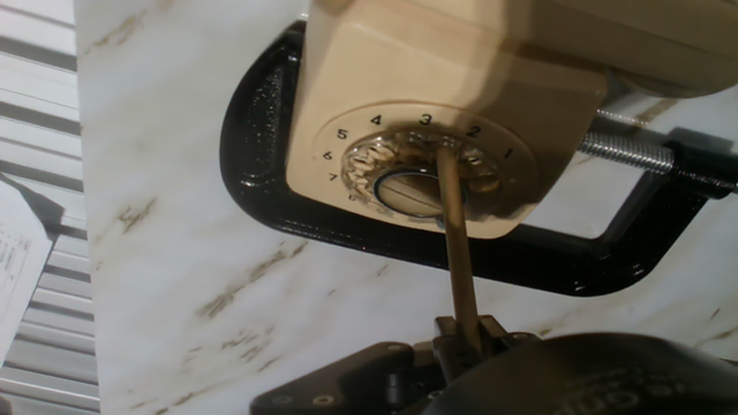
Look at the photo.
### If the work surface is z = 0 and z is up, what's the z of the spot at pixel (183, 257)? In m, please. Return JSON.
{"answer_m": 0.000}

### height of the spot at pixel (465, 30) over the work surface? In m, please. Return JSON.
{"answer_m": 0.100}

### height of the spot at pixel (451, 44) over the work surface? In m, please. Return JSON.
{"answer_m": 0.102}

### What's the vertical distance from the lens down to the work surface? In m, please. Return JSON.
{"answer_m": 0.293}

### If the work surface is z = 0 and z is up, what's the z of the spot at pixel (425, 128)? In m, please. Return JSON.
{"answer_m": 0.095}

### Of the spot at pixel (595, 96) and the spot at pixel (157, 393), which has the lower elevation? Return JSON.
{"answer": "spot at pixel (157, 393)"}

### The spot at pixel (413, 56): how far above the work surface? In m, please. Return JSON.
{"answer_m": 0.103}

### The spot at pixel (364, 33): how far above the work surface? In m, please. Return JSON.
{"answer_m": 0.102}

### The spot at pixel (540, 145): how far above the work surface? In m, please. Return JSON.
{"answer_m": 0.093}

